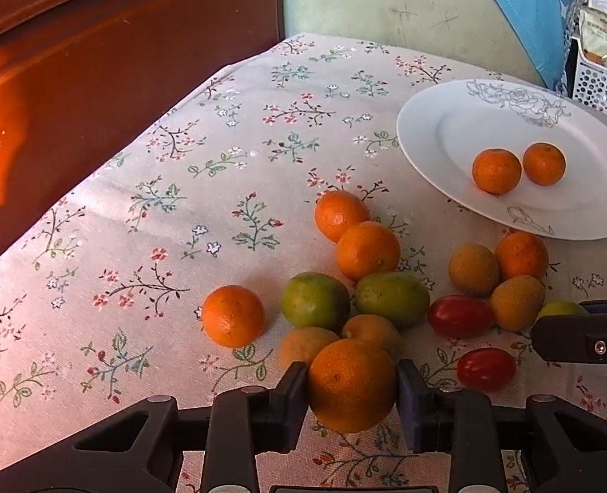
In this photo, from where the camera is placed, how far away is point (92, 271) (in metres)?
0.24

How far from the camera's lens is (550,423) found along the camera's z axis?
0.07 m

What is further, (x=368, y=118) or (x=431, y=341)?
(x=368, y=118)

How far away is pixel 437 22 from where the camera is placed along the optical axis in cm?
39.1

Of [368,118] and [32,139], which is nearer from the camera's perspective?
[32,139]

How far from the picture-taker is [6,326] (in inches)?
8.55

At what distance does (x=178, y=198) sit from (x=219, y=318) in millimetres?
129

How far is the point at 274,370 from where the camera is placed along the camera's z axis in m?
0.19

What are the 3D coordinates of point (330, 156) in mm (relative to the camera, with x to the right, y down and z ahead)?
(19, -65, 308)

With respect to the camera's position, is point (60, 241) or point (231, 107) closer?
point (60, 241)

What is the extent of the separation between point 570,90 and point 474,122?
108.6 cm

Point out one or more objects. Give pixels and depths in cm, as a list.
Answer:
- mandarin [352, 384]: 12.8 cm
- floral tablecloth [172, 194]: 29.0 cm
- brownish fruit [302, 346]: 17.2 cm

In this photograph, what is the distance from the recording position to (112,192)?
0.967 ft

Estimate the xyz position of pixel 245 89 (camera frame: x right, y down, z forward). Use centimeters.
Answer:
(-5.7, -14.7, 38.2)

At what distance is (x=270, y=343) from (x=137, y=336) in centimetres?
7.3

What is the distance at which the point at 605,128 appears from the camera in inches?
11.76

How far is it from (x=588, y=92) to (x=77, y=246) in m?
1.32

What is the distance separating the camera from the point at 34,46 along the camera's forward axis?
0.23 m
